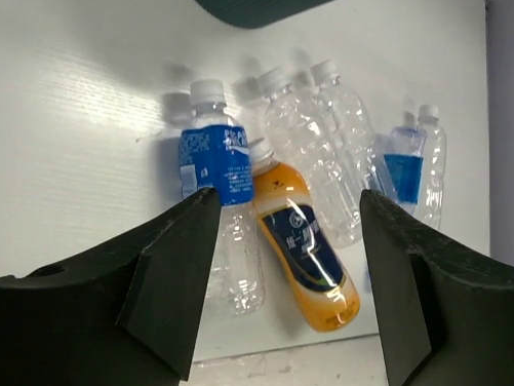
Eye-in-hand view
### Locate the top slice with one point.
This photo doesn't show any top slice.

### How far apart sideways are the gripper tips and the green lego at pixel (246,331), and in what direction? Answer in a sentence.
I'd need a view that shows the green lego, and this one doesn't.

### Is the orange bottle at pixel (302,254) left or right of the gripper, and by how much? Answer in a sentence.
To line the gripper up with the orange bottle at pixel (302,254), it needs to move 0.004 metres to the right.

